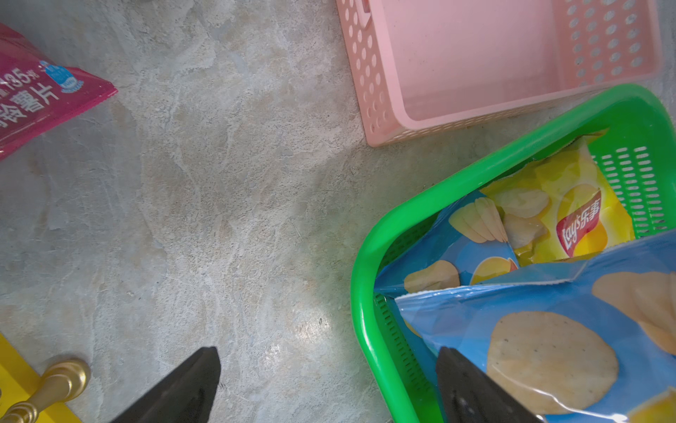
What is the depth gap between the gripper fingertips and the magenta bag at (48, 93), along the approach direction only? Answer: About 11.2 cm
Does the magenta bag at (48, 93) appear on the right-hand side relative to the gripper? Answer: Nope
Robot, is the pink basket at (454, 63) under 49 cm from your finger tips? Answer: Yep
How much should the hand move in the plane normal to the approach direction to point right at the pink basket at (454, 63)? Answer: Right by 14.8 cm / up by 11.5 cm
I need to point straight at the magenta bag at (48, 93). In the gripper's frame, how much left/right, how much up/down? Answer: Left by 18.6 cm / up by 8.8 cm
